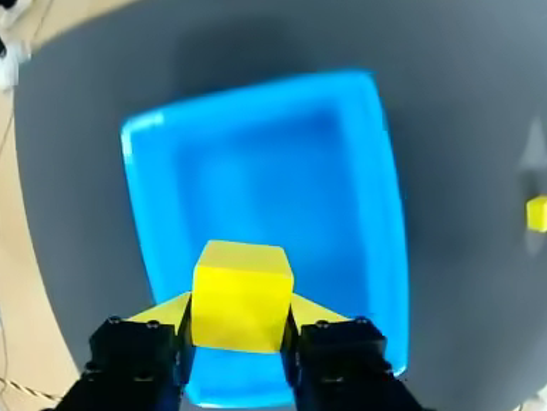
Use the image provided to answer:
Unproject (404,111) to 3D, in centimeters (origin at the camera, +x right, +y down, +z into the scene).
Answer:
(12.0, -8.2, 24.3)

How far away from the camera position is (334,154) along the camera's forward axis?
245mm

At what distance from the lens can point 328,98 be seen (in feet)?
0.652

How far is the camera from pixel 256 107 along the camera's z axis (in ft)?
0.615

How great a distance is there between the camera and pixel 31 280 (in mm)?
1066

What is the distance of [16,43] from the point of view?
93.4 cm

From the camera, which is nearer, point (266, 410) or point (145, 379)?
point (145, 379)

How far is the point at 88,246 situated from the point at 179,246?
107 millimetres

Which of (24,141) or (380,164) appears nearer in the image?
(380,164)

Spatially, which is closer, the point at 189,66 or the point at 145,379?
the point at 145,379

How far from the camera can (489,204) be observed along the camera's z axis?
9.97 inches

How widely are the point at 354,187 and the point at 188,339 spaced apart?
181 mm

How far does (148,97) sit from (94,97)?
0.061 meters

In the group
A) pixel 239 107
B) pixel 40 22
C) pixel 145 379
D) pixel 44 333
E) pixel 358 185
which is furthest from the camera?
pixel 44 333

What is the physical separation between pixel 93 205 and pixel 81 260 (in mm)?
62

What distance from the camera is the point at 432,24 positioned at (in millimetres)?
234

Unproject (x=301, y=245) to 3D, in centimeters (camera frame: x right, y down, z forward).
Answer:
(2.4, 3.4, 25.3)

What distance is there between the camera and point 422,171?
0.249 m

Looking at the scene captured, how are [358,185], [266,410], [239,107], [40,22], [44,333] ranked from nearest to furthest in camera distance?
1. [239,107]
2. [358,185]
3. [266,410]
4. [40,22]
5. [44,333]

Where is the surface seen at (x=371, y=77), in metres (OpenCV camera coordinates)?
(0.090, -0.111, 0.240)

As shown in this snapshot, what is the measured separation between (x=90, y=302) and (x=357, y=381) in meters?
0.291

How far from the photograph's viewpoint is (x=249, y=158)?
9.63 inches

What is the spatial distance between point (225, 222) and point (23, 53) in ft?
5.072
